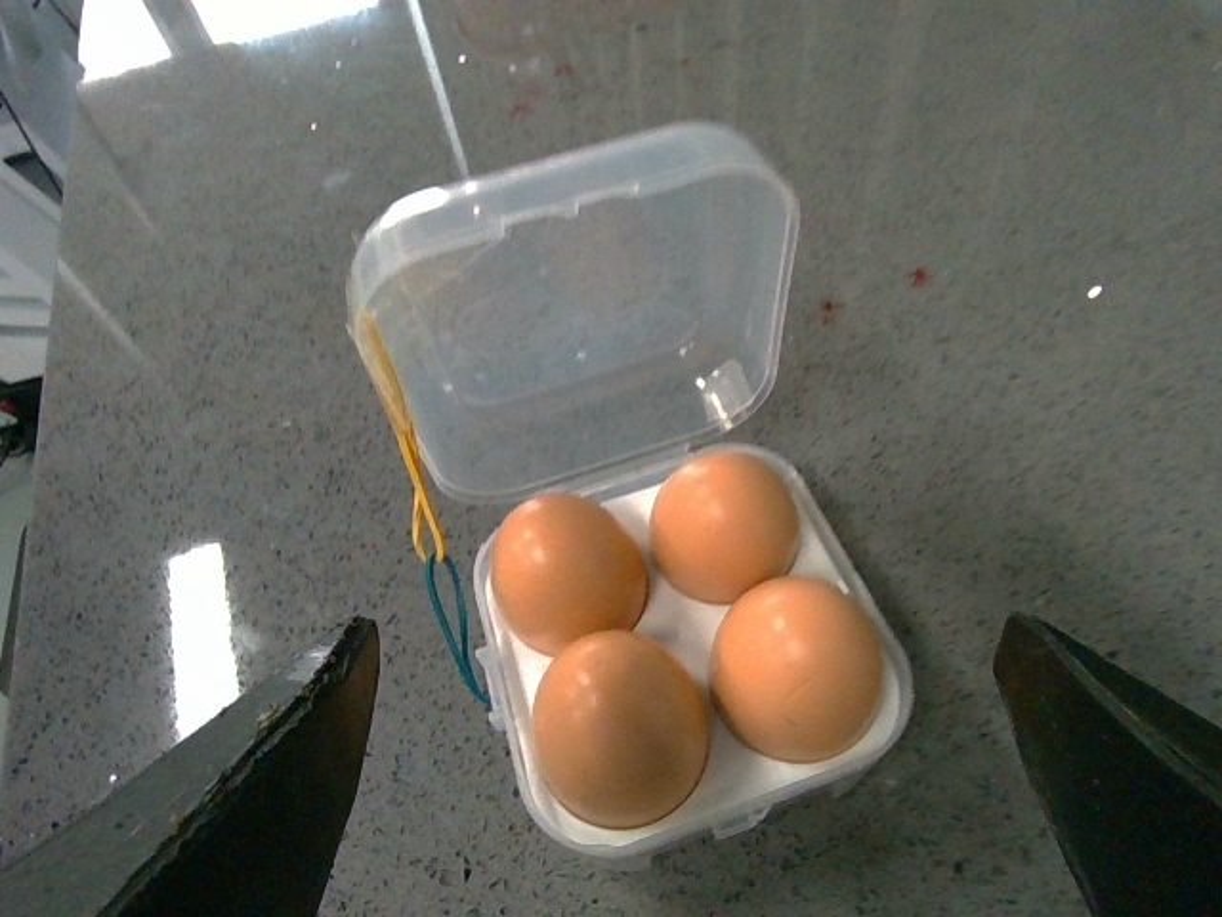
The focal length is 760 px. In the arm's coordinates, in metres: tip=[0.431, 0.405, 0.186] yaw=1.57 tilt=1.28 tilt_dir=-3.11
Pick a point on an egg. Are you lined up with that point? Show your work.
Egg: at (795, 667)
Going straight down, the gripper lands at: (698, 898)
Gap right in the image ≈ 0.026 m
Gap up in the image ≈ 0.033 m
Image right, in the arm's axes = (cos(yaw), sin(yaw)) = (cos(1.57), sin(1.57)) = (0.001, 1.000)
Image up, in the arm's axes = (-sin(yaw), cos(yaw)) = (-1.000, 0.001)
Move = gap right × image right + gap up × image up = 0.026 × (0.001, 1.000) + 0.033 × (-1.000, 0.001) = (-0.033, 0.026) m
Goal = tip + move = (0.431, 0.405) + (-0.033, 0.026) = (0.398, 0.431) m
Length of the move = √((-0.033)² + 0.026²) = 0.042 m
Lined up (within 0.02 m)? 0.042 ≥ 0.02, so no
